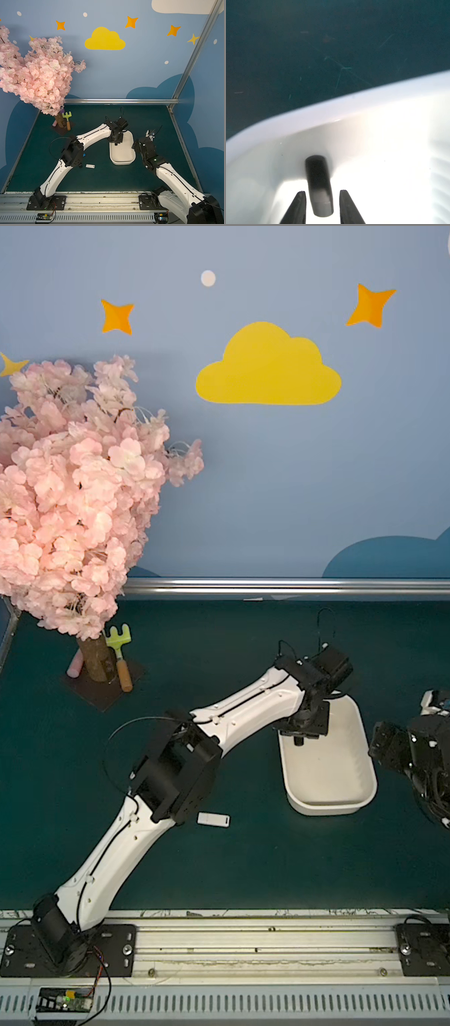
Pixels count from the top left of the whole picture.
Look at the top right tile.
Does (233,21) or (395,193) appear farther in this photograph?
(395,193)

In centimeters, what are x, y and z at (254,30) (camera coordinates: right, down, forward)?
(-5.9, -5.3, 8.4)

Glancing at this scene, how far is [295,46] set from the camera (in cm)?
9.0

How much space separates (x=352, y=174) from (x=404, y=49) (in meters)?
0.105

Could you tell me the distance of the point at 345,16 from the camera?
9.4 centimetres

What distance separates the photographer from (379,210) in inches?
4.88

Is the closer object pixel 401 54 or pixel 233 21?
pixel 233 21

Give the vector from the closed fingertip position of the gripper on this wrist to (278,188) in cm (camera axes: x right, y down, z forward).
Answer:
(-4.2, 0.9, 1.0)

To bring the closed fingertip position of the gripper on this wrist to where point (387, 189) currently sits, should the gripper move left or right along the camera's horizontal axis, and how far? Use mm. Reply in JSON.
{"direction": "right", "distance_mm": 56}

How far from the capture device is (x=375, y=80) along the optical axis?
10.5 centimetres

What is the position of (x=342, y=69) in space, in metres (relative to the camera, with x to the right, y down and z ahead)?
(0.003, -0.030, 0.099)

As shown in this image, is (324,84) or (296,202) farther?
(324,84)

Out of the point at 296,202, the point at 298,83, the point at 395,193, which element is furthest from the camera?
the point at 395,193

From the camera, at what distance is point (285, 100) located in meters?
0.095

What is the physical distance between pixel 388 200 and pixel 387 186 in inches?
0.57

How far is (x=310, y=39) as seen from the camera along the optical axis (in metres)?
0.092

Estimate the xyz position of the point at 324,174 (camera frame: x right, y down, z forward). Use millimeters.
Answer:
(-12, 47, 98)

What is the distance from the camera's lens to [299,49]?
0.299 ft

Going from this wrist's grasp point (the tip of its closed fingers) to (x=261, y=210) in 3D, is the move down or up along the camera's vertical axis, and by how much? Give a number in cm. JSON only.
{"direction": "down", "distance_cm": 2.9}

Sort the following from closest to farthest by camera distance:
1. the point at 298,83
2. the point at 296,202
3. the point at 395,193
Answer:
the point at 296,202 → the point at 298,83 → the point at 395,193

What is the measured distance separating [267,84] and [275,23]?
4.0 cm

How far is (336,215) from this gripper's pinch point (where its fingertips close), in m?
0.044

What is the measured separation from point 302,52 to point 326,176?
3.62 inches

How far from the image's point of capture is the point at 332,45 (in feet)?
0.312

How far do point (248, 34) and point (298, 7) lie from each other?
3.9 cm

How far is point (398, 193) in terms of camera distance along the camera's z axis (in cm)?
12.2

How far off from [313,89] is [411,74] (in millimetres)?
79
